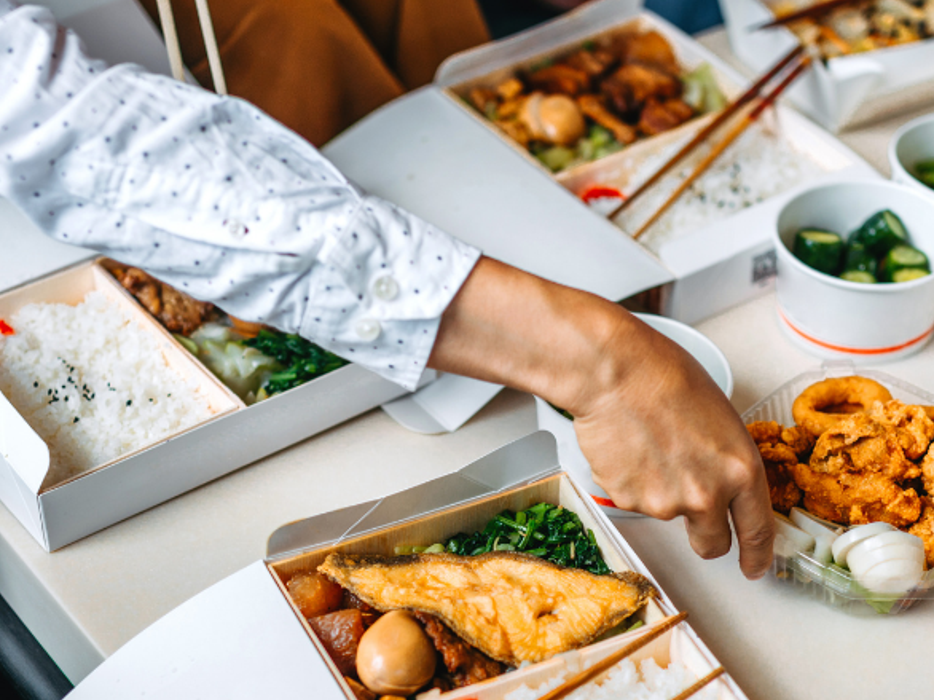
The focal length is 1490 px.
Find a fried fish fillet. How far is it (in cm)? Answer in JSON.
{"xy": [494, 598], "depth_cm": 72.3}
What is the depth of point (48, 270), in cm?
90.9
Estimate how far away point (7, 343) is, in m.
0.88
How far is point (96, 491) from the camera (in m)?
0.80
